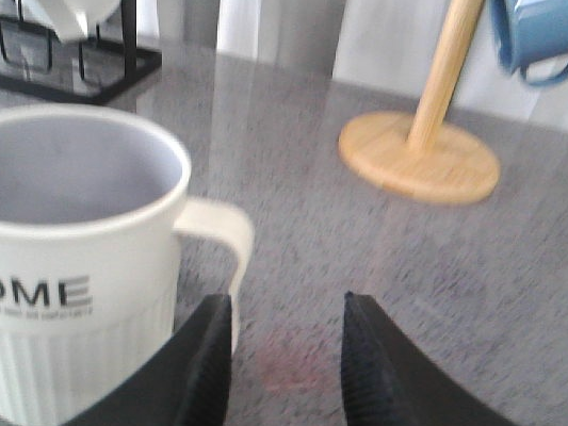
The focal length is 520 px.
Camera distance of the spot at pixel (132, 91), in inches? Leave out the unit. 18.7
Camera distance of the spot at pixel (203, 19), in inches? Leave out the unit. 24.1
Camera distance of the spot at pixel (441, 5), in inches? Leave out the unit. 20.8
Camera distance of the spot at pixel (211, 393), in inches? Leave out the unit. 3.4
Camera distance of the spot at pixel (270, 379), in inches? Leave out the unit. 9.2
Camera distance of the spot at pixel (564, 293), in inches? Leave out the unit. 12.4
